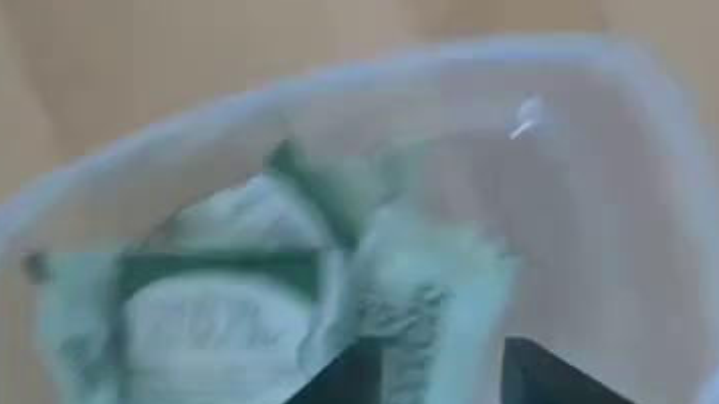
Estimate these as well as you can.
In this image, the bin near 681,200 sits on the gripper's right.
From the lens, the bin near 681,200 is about 16.9cm away.
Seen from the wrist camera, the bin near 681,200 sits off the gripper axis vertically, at 1.1cm up.
